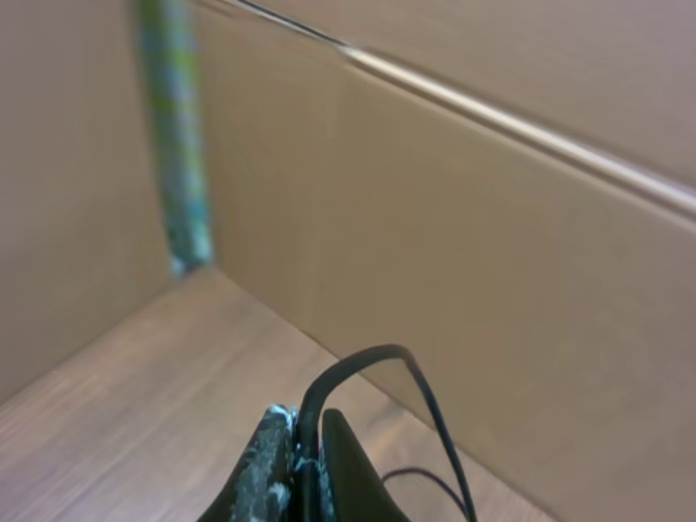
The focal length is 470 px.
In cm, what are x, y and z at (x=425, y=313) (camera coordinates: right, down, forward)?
(8.5, 5.8, 52.8)

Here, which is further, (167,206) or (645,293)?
(167,206)

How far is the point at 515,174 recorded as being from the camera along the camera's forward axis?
370mm

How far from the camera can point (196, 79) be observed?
541 millimetres

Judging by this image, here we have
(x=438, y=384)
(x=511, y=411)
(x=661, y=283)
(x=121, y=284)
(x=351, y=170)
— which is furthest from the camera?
(x=121, y=284)

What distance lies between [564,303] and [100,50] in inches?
19.60

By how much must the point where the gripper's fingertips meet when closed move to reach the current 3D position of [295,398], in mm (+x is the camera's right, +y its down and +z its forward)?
(-66, 153, 547)

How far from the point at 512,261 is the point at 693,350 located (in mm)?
143

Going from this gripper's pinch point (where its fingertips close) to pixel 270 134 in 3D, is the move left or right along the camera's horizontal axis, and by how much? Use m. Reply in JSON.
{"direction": "left", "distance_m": 0.079}

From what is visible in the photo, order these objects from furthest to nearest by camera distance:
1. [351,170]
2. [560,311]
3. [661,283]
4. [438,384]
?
[438,384], [351,170], [560,311], [661,283]

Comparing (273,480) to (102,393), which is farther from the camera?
(102,393)

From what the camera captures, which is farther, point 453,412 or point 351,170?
point 453,412

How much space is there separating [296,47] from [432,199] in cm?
18.6

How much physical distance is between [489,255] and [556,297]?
65 millimetres

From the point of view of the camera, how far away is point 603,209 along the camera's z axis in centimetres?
34.5

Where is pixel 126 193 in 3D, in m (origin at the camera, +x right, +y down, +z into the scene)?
(-0.279, -0.085, 0.574)

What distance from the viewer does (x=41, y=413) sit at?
0.580 m

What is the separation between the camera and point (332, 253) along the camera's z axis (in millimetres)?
567

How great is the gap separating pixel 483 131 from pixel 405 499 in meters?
0.440

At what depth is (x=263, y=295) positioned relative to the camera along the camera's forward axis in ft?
2.424

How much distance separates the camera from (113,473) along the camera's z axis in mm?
546

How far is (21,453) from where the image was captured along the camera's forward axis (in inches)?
21.50

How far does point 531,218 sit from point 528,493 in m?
0.394

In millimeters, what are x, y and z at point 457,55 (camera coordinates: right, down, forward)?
(78, -148, 343)

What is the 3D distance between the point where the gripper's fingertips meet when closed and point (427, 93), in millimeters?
331

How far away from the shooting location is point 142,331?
0.682 meters

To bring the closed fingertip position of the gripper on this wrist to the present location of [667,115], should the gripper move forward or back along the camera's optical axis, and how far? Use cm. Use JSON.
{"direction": "forward", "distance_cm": 19.6}
